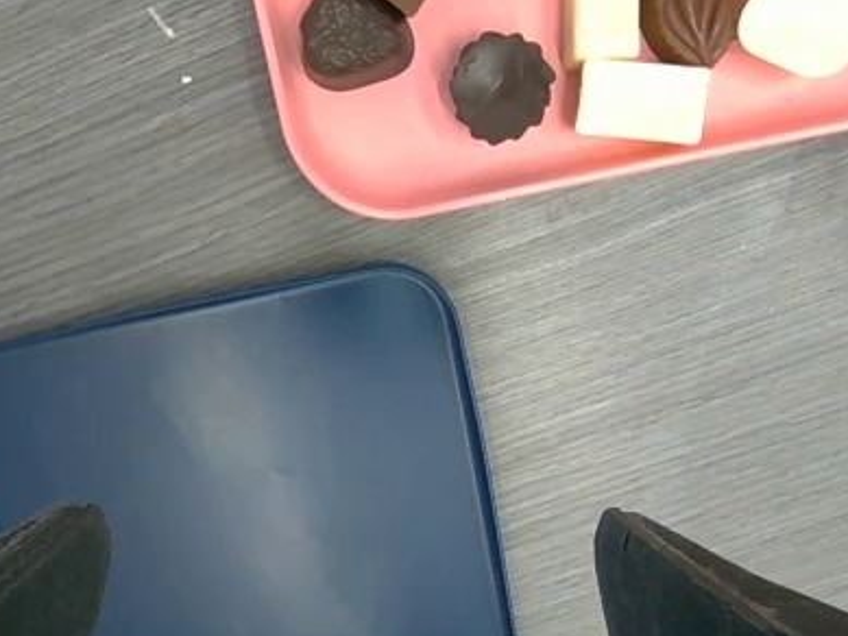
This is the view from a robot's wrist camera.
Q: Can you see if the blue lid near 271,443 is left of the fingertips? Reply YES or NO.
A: YES
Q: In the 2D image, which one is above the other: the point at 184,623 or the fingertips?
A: the fingertips
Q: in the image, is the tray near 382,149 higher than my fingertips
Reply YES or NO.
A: YES
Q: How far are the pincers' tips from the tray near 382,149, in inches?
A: 6 in
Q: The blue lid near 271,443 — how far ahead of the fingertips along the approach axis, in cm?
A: 10 cm
